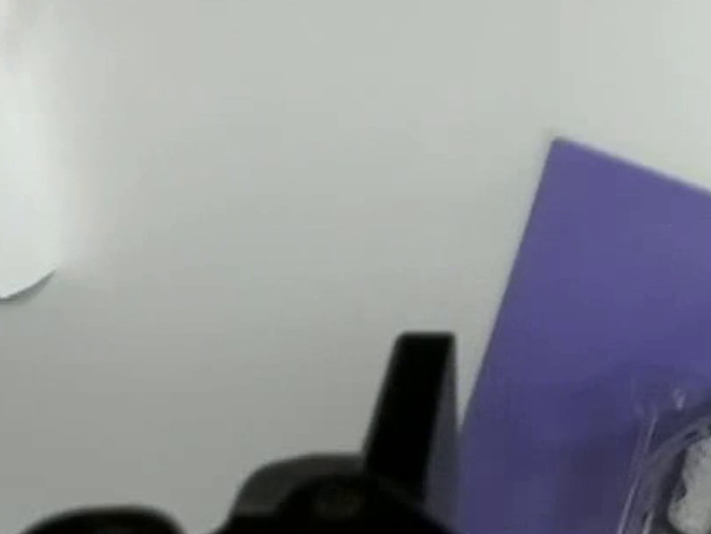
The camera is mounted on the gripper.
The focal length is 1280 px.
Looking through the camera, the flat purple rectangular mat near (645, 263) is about 21 in away.
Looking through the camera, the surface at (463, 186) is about 22 in away.
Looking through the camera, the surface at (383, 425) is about 5 in away.
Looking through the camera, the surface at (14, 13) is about 24 in away.
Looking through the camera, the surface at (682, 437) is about 22 in away.
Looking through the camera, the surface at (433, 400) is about 5 in away.
